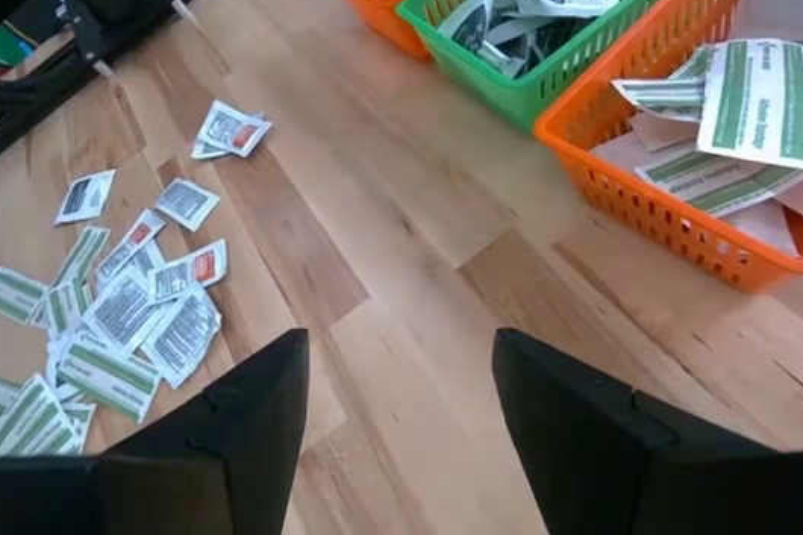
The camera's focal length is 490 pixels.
If the orange basket @ (688, 20) were picked up and set down at the white printed packet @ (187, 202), it would have traveled across the image to the left.
For the green basket @ (520, 97) to get to the orange basket @ (688, 20), it must be dragged across the image to the right.
With respect to the green basket @ (520, 97), the green strip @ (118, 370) is positioned to the left in the frame.
